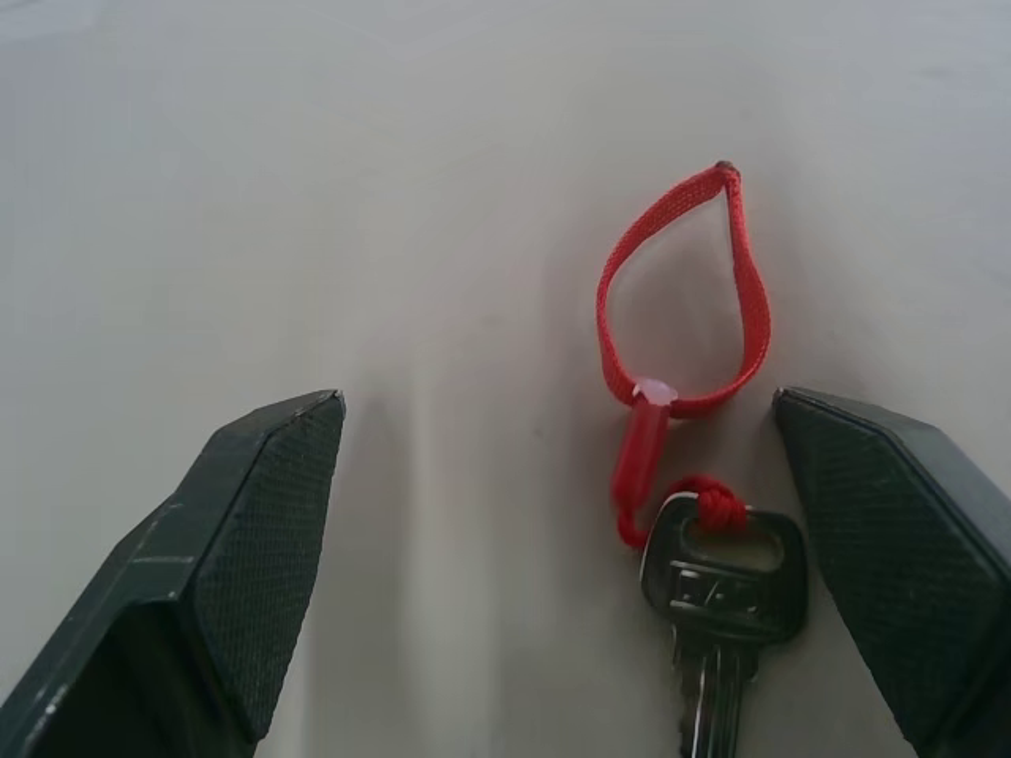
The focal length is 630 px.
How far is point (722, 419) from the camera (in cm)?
10.3
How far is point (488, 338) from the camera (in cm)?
11.8
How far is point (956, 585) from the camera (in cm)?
6.1
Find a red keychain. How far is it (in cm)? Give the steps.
Position in the image: (654, 403)
Endpoints: (602, 361), (767, 346)
Span in the image = sqrt((767 - 602)^2 + (361 - 346)^2) = 166 px
True span: about 2.7 cm
Depth = focal length * true span / span in the image = 630 * 2.7 / 166 = 10.2 cm
